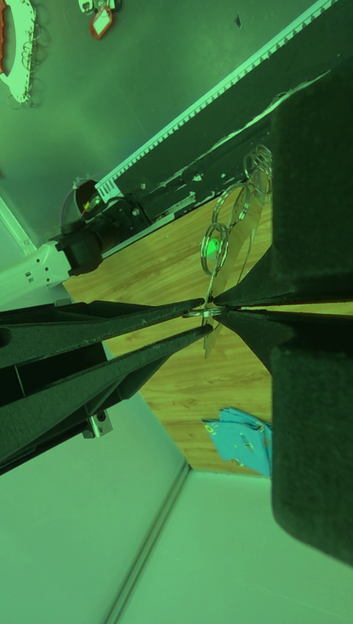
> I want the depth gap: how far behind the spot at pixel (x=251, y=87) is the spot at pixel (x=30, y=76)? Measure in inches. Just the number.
5.5
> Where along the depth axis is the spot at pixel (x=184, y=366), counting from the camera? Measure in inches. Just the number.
30.5
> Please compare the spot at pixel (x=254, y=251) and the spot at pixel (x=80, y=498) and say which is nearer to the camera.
spot at pixel (x=254, y=251)
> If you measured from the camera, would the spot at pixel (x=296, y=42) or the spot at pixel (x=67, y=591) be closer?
spot at pixel (x=296, y=42)
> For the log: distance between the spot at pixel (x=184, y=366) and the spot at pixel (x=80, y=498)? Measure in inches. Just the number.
16.6
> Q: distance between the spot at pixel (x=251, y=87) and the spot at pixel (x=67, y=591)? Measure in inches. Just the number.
41.0
